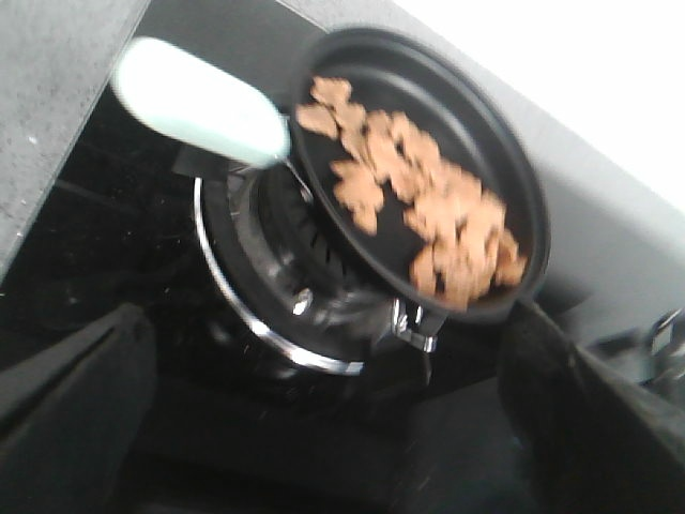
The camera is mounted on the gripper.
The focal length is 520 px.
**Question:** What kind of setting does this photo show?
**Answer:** It shows a cooking area with a glossy black stovetop beside a grey speckled counter.

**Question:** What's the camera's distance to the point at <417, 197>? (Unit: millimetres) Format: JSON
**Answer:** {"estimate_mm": 278}

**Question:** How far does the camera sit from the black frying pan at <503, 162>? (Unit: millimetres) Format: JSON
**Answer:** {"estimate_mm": 322}

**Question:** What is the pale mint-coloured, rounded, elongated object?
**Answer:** It is the handle of the pan.

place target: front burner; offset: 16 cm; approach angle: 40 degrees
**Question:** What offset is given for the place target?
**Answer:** 16 cm

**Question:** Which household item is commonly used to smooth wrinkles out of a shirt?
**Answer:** A clothes iron

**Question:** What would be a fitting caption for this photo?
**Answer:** Small brown pieces sit in a pan over a stove burner.

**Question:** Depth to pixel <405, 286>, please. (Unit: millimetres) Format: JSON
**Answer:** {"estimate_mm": 220}

